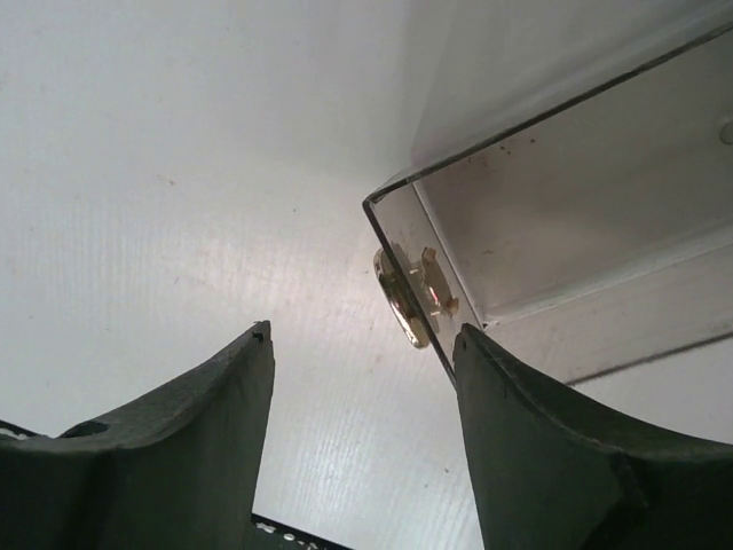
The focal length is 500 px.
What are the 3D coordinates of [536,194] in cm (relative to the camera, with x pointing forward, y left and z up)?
(19.4, -6.7, 3.2)

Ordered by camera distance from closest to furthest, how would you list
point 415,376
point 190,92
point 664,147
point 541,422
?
point 541,422 → point 664,147 → point 190,92 → point 415,376

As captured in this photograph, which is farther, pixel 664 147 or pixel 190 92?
pixel 190 92

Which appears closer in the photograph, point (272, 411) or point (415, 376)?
point (415, 376)

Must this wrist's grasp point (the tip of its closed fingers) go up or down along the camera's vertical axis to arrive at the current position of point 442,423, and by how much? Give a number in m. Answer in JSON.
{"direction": "down", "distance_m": 0.055}

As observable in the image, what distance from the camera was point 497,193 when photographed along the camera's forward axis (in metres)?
0.198

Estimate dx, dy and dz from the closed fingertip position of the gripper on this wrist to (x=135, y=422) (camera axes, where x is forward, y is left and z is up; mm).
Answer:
(-73, 35, -6)

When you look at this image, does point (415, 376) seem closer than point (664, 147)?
No

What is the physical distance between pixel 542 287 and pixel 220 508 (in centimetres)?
15.6

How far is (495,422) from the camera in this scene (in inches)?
4.04

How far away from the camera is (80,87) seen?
0.730 ft

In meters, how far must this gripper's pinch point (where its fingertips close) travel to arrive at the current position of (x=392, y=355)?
0.086

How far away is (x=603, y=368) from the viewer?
0.485ft

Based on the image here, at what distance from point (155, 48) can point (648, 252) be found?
0.721 feet

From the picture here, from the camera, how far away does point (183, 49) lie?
0.207 metres

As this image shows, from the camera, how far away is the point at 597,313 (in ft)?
0.652

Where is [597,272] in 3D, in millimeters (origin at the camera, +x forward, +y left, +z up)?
(199, -94, 1)

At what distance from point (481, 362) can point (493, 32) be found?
12.8 centimetres

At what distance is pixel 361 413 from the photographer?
9.68 inches

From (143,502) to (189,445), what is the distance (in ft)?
0.051

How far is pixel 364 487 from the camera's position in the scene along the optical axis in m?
0.261

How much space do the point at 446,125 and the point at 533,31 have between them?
44 millimetres

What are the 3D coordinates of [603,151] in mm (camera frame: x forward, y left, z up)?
(184, -89, 46)

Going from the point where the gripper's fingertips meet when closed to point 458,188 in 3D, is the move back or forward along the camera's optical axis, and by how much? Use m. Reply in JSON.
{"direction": "forward", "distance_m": 0.051}

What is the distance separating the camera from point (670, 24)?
0.167 m

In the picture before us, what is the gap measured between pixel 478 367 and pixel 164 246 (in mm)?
178

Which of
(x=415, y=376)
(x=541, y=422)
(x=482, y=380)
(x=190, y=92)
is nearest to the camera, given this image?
(x=541, y=422)
